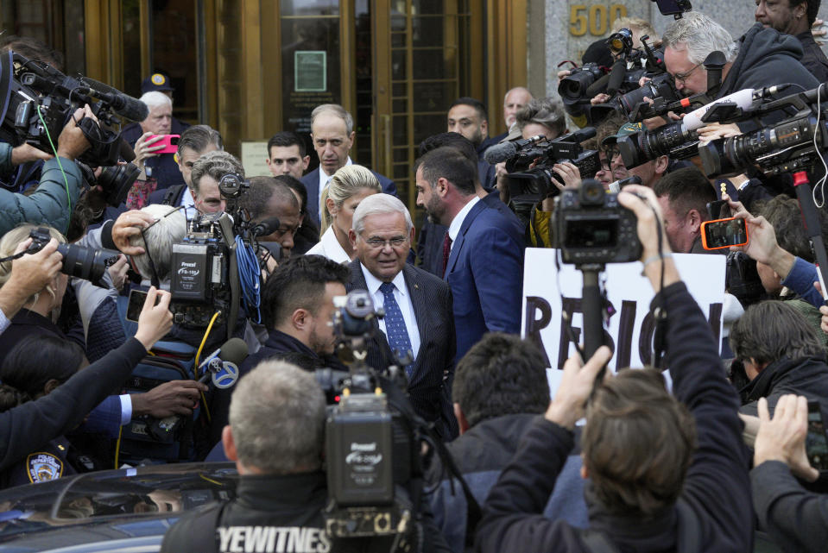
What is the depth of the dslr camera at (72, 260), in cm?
388.7
